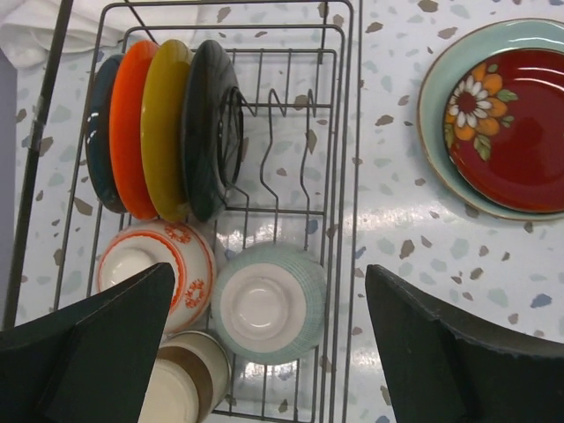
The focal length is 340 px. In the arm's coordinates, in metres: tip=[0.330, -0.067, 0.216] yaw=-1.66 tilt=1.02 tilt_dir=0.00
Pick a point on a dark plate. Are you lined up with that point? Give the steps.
Dark plate: pixel (212, 125)
Spot straight below the gripper: (297, 272)
Offset right in the image ≈ -0.054 m
Offset up in the image ≈ 0.103 m
Image right, in the arm's axes = (cos(yaw), sin(yaw)) = (cos(-1.66), sin(-1.66)) = (-0.089, -0.996)
Image up, in the arm's axes = (-sin(yaw), cos(yaw)) = (0.996, -0.089)
Move = offset right × image right + offset up × image up = -0.054 × (-0.089, -0.996) + 0.103 × (0.996, -0.089) = (0.107, 0.045) m
New position = tip + move = (0.330, -0.067) + (0.107, 0.045) = (0.437, -0.022) m
Length of the move = √(0.107² + 0.045²) = 0.116 m
Lined up (within 0.02 m)? 0.116 ≥ 0.02, so no
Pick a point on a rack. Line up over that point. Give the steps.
Rack: pixel (294, 88)
Spot straight below the gripper: (297, 272)
Offset right in the image ≈ -0.008 m
Offset up in the image ≈ 0.197 m
Image right, in the arm's axes = (cos(yaw), sin(yaw)) = (cos(-1.66), sin(-1.66)) = (-0.089, -0.996)
Image up, in the arm's axes = (-sin(yaw), cos(yaw)) = (0.996, -0.089)
Move = offset right × image right + offset up × image up = -0.008 × (-0.089, -0.996) + 0.197 × (0.996, -0.089) = (0.197, -0.010) m
New position = tip + move = (0.330, -0.067) + (0.197, -0.010) = (0.527, -0.077) m
Length of the move = √(0.197² + (-0.010)²) = 0.197 m
Lined up before moving (within 0.02 m)? 0.197 ≥ 0.02, so no
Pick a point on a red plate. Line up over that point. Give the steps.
Red plate: pixel (504, 115)
Spot straight below the gripper: (297, 272)
Offset right in the image ≈ 0.196 m
Offset up in the image ≈ 0.149 m
Image right, in the arm's axes = (cos(yaw), sin(yaw)) = (cos(-1.66), sin(-1.66)) = (-0.089, -0.996)
Image up, in the arm's axes = (-sin(yaw), cos(yaw)) = (0.996, -0.089)
Move = offset right × image right + offset up × image up = 0.196 × (-0.089, -0.996) + 0.149 × (0.996, -0.089) = (0.131, -0.208) m
New position = tip + move = (0.330, -0.067) + (0.131, -0.208) = (0.461, -0.275) m
Length of the move = √(0.131² + (-0.208)²) = 0.246 m
Lined up before moving (within 0.02 m)? 0.246 ≥ 0.02, so no
